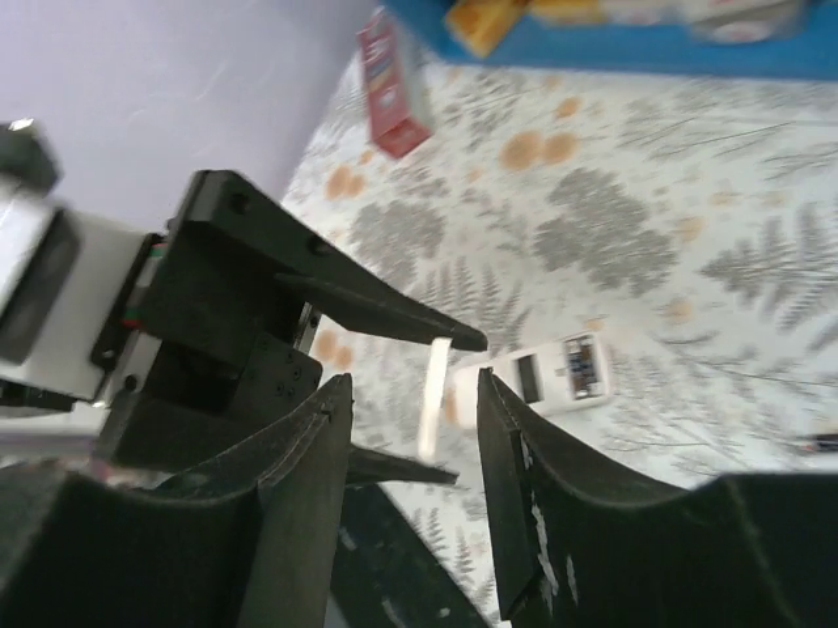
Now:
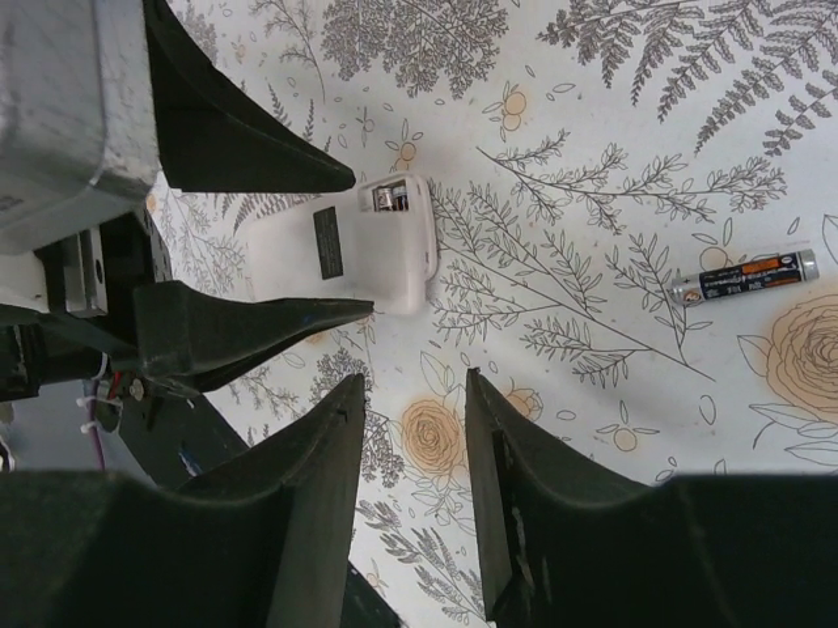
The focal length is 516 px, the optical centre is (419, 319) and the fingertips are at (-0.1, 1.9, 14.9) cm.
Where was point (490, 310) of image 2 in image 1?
[650, 441]
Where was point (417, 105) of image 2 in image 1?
[604, 296]
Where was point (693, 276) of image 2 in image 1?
[810, 436]
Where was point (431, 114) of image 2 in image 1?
[614, 304]
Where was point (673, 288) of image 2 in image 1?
[794, 442]
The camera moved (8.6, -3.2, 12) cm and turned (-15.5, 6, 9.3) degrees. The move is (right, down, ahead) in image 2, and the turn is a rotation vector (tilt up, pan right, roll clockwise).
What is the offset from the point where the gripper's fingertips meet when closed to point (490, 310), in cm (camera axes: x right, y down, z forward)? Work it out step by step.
Match in image 1: (650, 441)
Lens distortion: small
With the camera's turn undone = (650, 441) rotated by (15.5, -6, -9.3) degrees = (589, 265)
Parallax in x = 589 − 490 = 99 px
Pixels from centre = 589 − 419 = 170 px
Depth = (focal length × move right − pixels from centre × move ahead) ÷ parallax = (516 × 8.6 − 170 × 12) ÷ 99 = (4437.6 − 2040) ÷ 99 = 2397.6 ÷ 99 = 24.2 cm
Right of the camera = (x − centre x) × depth ÷ focal length = (490 − 419) × 24.2 ÷ 516 = 3.3 cm
Down from the camera = (y − centre y) × depth ÷ focal length = (310 − 319) × 24.2 ÷ 516 = -0.4 cm
Offset = (right, down, depth) − fingertips = (3.3, -0.4, 24.2) − (-0.1, 1.9, 14.9) = (3.4, -2.3, 9.3) cm
Between the fingers? no
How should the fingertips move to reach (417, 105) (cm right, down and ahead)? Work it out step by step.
Match in image 1: (604, 296)
Lens distortion: small
With the camera's turn undone = (604, 296) rotated by (15.5, -6, -9.3) degrees = (536, 128)
Parallax in x = 536 − 417 = 119 px
Pixels from centre = 536 − 419 = 117 px
Depth = (focal length × move right − pixels from centre × move ahead) ÷ parallax = (516 × 8.6 − 117 × 12) ÷ 119 = (4437.6 − 1404) ÷ 119 = 3033.6 ÷ 119 = 25.5 cm
Right of the camera = (x − centre x) × depth ÷ focal length = (417 − 419) × 25.5 ÷ 516 = -0.1 cm
Down from the camera = (y − centre y) × depth ÷ focal length = (105 − 319) × 25.5 ÷ 516 = -10.6 cm
Offset = (right, down, depth) − fingertips = (-0.1, -10.6, 25.5) − (-0.1, 1.9, 14.9) = (0.0, -12.5, 10.6) cm
Between the fingers? no
